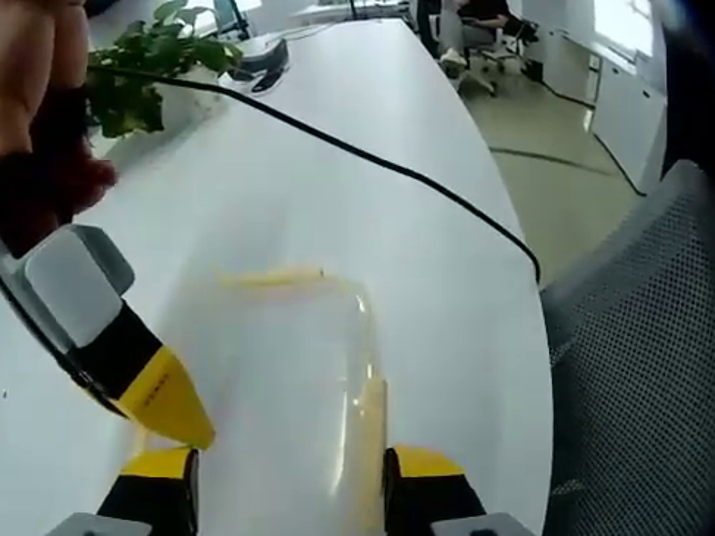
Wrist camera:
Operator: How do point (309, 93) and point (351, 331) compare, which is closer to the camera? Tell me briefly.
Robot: Depth-wise, of point (309, 93) and point (351, 331), the nearer is point (351, 331).
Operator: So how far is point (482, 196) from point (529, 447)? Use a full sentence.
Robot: The real-world distance between point (482, 196) and point (529, 447) is approximately 23.3 cm.
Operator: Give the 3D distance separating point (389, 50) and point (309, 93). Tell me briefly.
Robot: Point (389, 50) and point (309, 93) sit about 37.8 cm from each other.
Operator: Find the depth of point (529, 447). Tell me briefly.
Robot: The distance between the lens and point (529, 447) is 15.4 cm.
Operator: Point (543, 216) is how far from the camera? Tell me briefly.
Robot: From the lens, point (543, 216) is about 142.3 cm away.
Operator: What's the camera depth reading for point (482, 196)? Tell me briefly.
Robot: The image puts point (482, 196) at a depth of 29.7 cm.
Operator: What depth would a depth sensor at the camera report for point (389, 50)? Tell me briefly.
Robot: Looking through the camera, point (389, 50) is about 70.8 cm away.
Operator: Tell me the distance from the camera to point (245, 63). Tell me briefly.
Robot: The distance between the lens and point (245, 63) is 61.0 cm.
